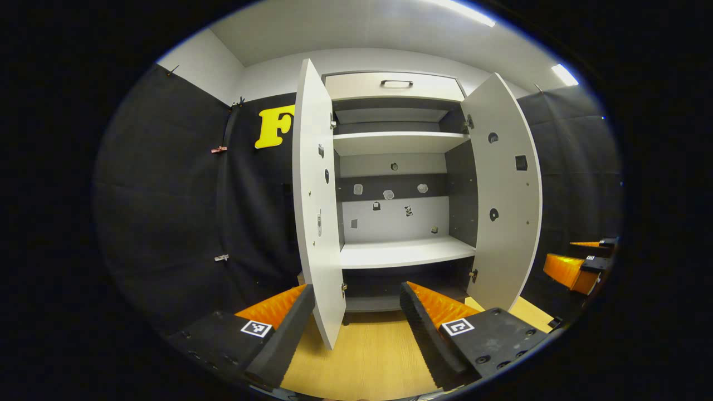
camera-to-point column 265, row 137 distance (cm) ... 70.5
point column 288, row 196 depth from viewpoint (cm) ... 72.4
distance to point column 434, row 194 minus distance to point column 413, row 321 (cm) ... 54.9
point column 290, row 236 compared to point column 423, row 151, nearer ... point column 423, row 151
